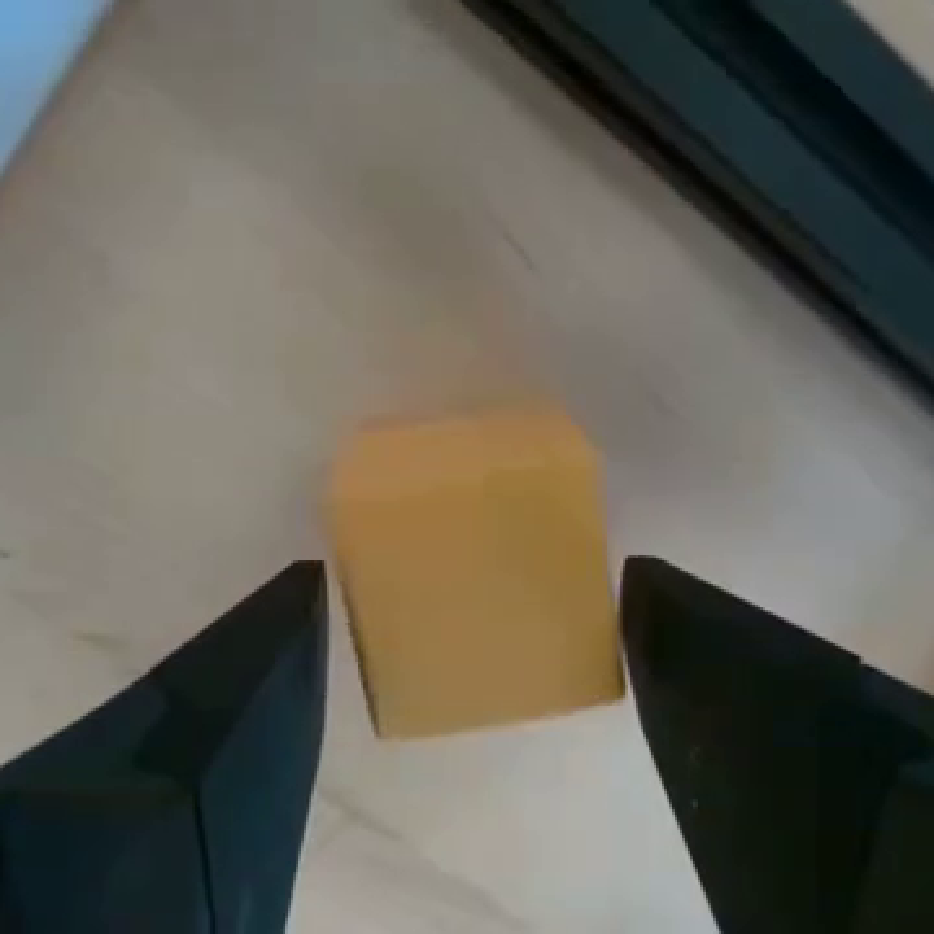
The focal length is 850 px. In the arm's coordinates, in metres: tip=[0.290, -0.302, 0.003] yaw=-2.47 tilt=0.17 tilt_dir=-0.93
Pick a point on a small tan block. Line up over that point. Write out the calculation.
Small tan block: at (476, 564)
Where the gripper would land: (478, 611)
Gap right in the picture ≈ -0.002 m
Gap up in the picture ≈ 0.009 m
Picture right, in the arm's axes = (cos(yaw), sin(yaw)) = (cos(-2.47), sin(-2.47)) = (-0.783, -0.622)
Picture up, in the arm's axes = (-sin(yaw), cos(yaw)) = (0.622, -0.783)
Move = gap right × picture right + gap up × picture up = -0.002 × (-0.783, -0.622) + 0.009 × (0.622, -0.783) = (0.007, -0.006) m
New position = tip + move = (0.290, -0.302) + (0.007, -0.006) = (0.297, -0.308) m
Length of the move = √(0.007² + (-0.006)²) = 0.009 m
Already lined up (within 0.02 m)? 0.009 < 0.02, so yes
